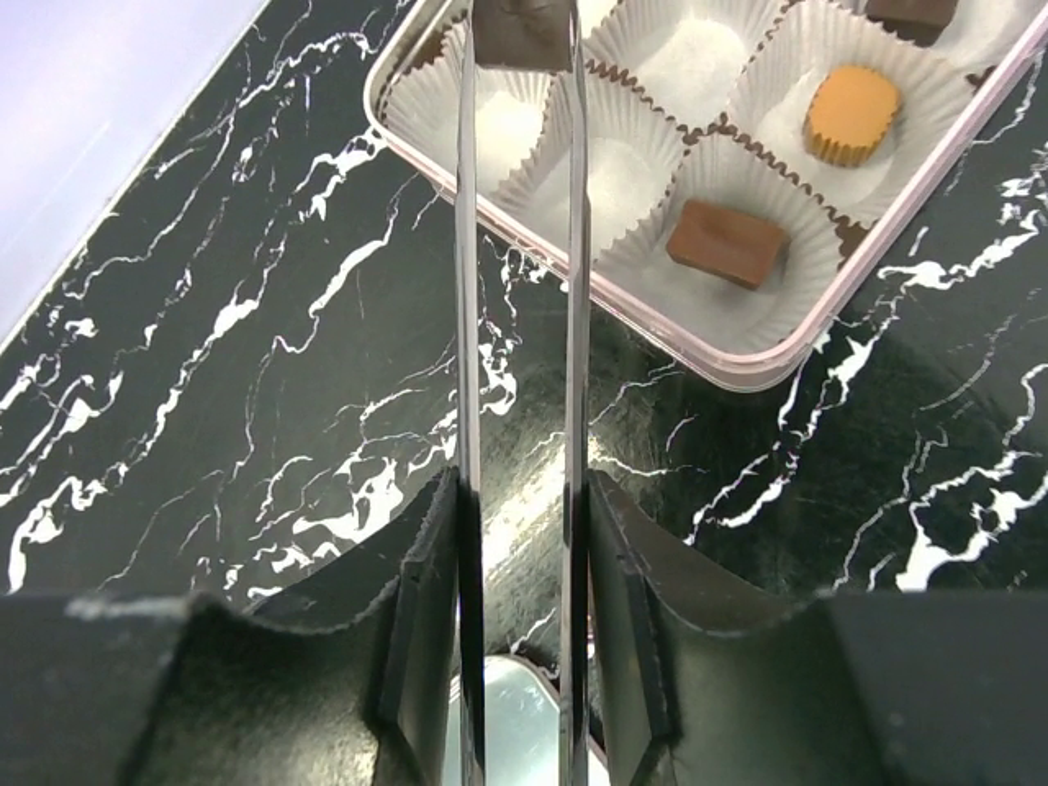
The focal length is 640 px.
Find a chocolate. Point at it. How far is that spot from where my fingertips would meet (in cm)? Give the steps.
Where the fingertips would meet: pixel (522, 483), depth ≈ 14.9 cm
Chocolate: pixel (729, 244), depth ≈ 21.9 cm
Ahead = object depth - fingertip depth = 21.9 - 14.9 = 7.0 cm
Right of the fingertips ≈ 7.0 cm
Down from the fingertips ≈ -7.3 cm
Distance = √(ahead² + right² + down²) = √(7.0² + 7.0² + (-7.3)²) = 12.3 cm
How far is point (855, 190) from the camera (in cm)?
21.8
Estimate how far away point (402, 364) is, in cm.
28.0
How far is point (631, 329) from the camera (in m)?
0.250
